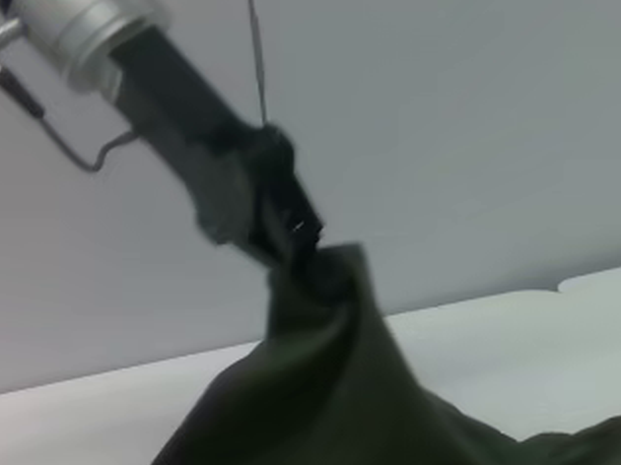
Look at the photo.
Q: what depth is the point at (511, 66) at
(in millimeters) Reply in plain English.
A: Estimated at 891 mm.
Q: Estimate, in the real 3D scene, the distance from the point at (393, 217) to the point at (229, 284). (in millimeters) Reply in plain English.
A: Just about 131 mm.
Q: What's the depth to the point at (357, 278) (millimeters)? Reply in plain English.
A: About 576 mm.
Q: How far back from the lens is the point at (221, 418) (millimeters)? Reply in plain English.
A: Roughly 540 mm from the viewpoint.
Q: Could you figure out which of the point at (344, 389) and the point at (229, 284) is farther away? Reply in plain English.
A: Farther: the point at (229, 284)
